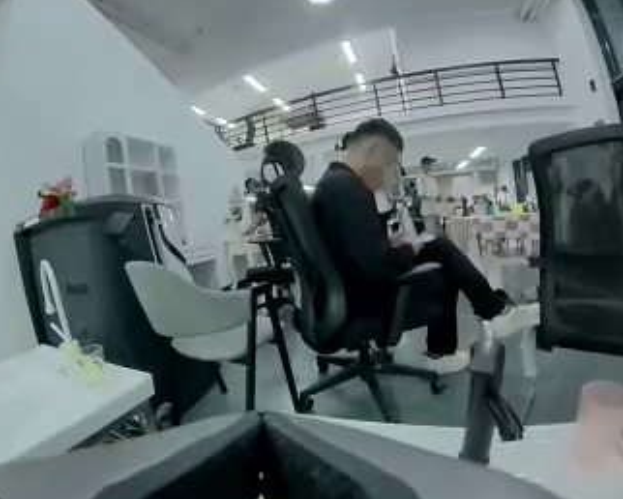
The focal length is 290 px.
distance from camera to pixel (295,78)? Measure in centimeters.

The camera is 652.6 centimeters from pixel (295,78).

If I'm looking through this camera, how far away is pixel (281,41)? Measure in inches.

I'd say 234.8 inches.

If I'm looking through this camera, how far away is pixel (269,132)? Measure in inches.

Somewhere near 266.2 inches.

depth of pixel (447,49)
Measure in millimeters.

Looks like 5335 millimeters.

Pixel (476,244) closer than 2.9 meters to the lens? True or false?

true

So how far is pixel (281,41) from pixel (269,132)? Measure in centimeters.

Looks like 213.4 centimeters.

